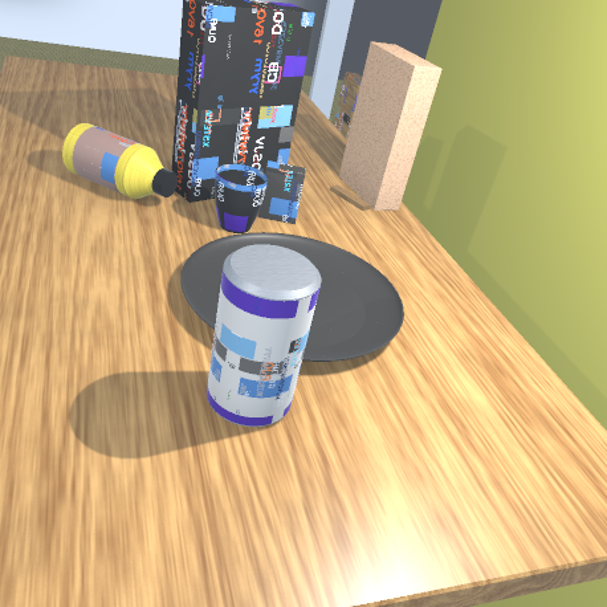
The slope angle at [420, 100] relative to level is 90°.
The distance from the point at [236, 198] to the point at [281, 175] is 7.5 cm.
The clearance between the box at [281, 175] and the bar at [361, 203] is 10.3 cm.
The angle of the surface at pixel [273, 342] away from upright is 0°.
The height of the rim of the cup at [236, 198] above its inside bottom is 6.1 cm.
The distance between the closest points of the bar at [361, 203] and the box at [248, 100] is 6.8 cm.
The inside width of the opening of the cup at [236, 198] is 5.6 cm.
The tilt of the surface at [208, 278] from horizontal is 16°.
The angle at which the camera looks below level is 33°.
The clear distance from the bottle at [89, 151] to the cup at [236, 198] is 5.0 cm.
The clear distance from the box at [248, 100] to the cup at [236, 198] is 3.9 cm.
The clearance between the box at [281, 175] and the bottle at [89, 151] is 9.8 cm.
